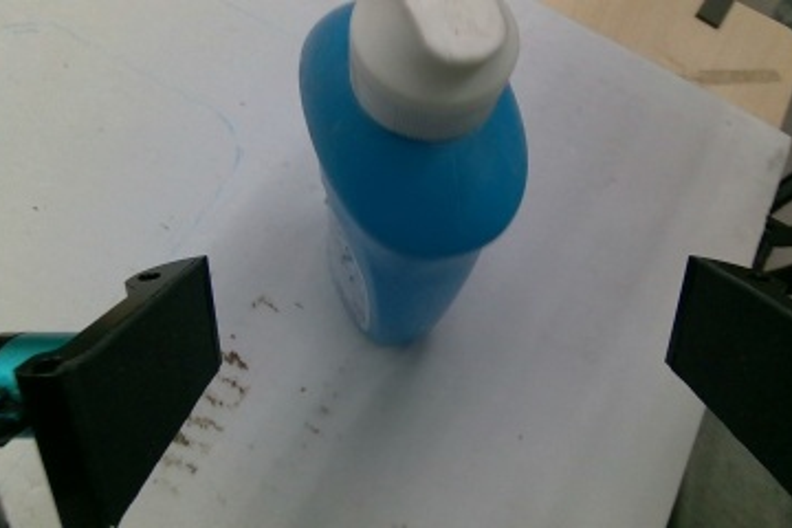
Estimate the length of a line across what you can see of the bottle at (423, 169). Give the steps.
Physical size: about 4.9 cm
Edges: (322, 177), (526, 162)
Size in the image = sqrt((526 - 322)^2 + (177 - 162)^2) = 205 px
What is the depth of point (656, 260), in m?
0.289
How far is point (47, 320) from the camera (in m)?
0.248
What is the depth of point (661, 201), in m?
0.300
